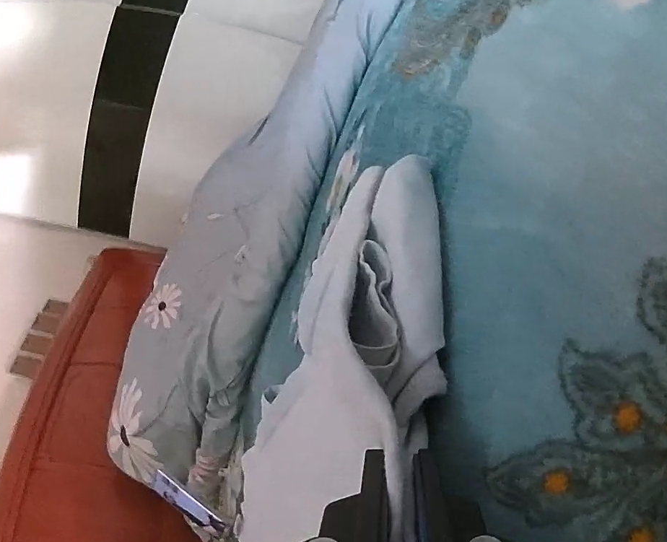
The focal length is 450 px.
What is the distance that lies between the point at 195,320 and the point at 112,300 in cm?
67.5

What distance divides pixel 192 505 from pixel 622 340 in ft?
2.439

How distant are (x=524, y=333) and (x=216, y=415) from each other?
26.87 inches

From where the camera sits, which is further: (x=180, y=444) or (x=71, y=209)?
(x=71, y=209)

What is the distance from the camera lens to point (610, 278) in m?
0.088

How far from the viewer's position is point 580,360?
0.295 ft

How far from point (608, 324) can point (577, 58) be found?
0.304ft

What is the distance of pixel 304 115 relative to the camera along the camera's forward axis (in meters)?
0.491

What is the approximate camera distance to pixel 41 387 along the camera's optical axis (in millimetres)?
1076

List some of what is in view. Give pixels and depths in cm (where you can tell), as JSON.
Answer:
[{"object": "red headboard", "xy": [63, 501], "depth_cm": 80.3}, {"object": "grey-blue floral quilt", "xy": [250, 176], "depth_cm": 128.4}, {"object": "teal patterned blanket", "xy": [612, 139], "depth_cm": 9.7}, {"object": "white wardrobe", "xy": [34, 67]}]

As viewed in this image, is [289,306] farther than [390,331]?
Yes

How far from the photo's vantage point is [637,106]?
0.292 feet

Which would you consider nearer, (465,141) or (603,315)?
(603,315)

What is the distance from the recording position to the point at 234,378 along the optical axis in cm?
65.5

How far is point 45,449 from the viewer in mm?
907

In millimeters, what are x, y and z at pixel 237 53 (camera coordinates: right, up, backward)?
(-400, 878, -1588)

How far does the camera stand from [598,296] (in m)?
0.090

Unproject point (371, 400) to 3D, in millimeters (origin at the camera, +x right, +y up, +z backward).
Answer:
(11, -40, -130)
